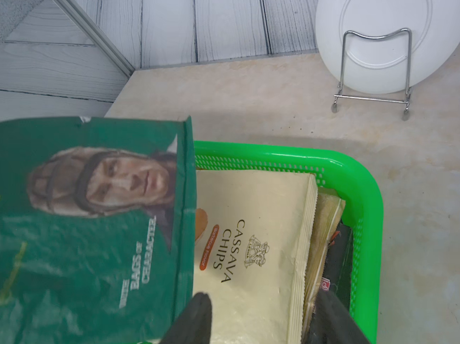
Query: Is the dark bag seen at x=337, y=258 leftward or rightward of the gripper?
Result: right
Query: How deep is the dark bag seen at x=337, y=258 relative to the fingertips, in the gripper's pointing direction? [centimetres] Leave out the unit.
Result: 11.9
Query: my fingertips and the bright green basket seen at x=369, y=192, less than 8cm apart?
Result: no
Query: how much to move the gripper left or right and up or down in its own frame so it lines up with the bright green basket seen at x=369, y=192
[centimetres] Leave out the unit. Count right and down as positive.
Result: (11.0, 5.3)
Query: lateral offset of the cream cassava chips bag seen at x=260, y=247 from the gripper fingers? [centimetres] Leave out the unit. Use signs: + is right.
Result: -0.6
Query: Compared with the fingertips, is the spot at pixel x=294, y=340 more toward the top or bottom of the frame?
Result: bottom
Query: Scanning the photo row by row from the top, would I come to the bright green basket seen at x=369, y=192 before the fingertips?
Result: yes
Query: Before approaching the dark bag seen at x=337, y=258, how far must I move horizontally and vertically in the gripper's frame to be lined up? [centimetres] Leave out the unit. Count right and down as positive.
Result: (7.5, 10.9)
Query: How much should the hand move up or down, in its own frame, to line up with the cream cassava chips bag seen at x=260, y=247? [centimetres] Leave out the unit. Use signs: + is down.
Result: 10.2
